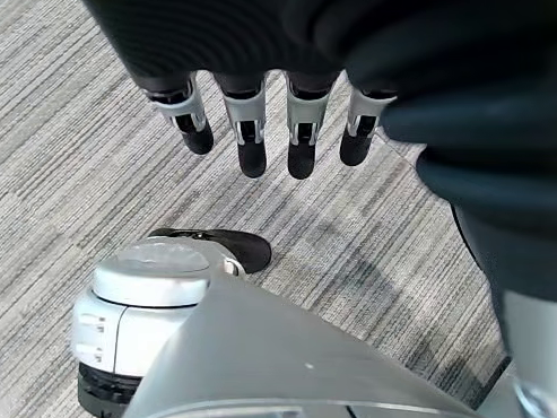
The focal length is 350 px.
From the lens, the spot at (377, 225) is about 55.0 cm away.
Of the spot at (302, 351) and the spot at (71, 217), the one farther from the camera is the spot at (71, 217).
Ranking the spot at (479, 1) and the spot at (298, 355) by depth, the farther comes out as the spot at (298, 355).
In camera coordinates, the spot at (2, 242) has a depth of 49.7 cm.
